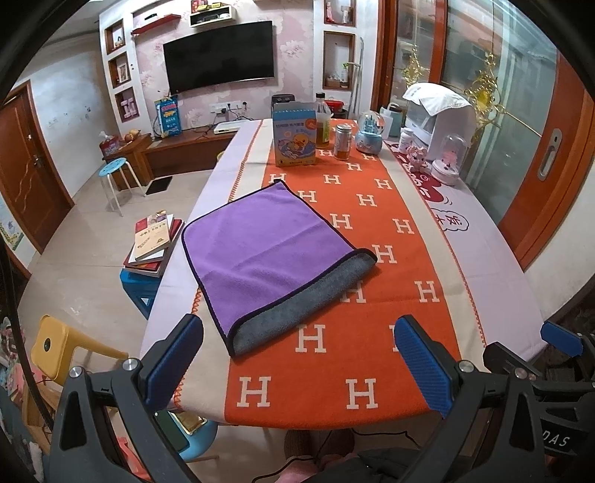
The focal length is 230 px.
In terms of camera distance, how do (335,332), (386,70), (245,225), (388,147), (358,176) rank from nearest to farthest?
(335,332) → (245,225) → (358,176) → (388,147) → (386,70)

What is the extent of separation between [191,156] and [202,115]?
1.689 ft

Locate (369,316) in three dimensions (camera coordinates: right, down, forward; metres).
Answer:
(0.118, 0.106, 0.348)

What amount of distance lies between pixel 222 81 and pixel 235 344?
2368mm

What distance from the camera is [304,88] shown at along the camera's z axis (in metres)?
1.844

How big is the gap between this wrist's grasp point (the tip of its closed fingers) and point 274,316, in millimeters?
215

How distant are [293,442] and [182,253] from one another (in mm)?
836

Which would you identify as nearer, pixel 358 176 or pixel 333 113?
pixel 358 176

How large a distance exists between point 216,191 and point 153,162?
6.887ft

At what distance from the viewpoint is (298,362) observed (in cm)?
30.3

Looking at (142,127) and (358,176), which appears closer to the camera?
(358,176)

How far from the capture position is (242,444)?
0.715 meters

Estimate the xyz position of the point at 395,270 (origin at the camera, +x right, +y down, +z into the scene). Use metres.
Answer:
(0.190, 0.036, 0.408)

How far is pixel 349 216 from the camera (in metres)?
0.508

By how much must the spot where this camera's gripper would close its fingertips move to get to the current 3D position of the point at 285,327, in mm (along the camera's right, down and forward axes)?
(-16, 77, 197)

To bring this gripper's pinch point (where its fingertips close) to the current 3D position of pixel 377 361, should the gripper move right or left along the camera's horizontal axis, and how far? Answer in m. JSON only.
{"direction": "right", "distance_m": 0.122}

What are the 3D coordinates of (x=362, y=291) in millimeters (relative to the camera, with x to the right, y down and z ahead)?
(114, 69, 380)

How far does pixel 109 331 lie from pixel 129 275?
0.761 metres

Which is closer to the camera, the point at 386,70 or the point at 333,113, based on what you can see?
the point at 386,70

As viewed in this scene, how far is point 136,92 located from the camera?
156.4 centimetres

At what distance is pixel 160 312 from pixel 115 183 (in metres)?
2.647

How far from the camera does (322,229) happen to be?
47.1cm

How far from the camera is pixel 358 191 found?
0.573 m

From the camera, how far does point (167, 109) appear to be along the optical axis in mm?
1825

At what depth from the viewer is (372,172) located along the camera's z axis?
641 millimetres

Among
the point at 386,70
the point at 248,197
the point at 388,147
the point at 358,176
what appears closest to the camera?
the point at 248,197

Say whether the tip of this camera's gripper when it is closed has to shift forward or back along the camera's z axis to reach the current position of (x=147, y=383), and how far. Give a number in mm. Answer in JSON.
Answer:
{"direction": "back", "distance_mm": 73}
